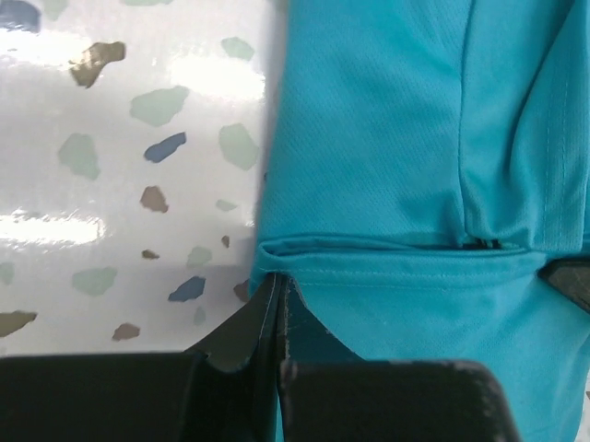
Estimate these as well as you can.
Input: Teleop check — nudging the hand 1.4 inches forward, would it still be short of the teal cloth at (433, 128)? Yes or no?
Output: yes
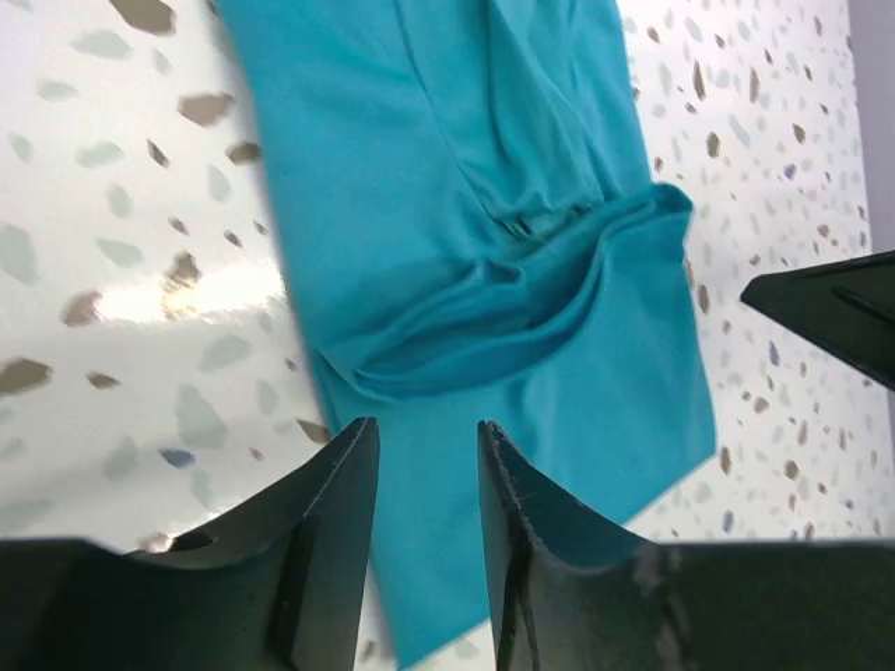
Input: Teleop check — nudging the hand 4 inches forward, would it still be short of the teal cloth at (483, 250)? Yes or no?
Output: yes
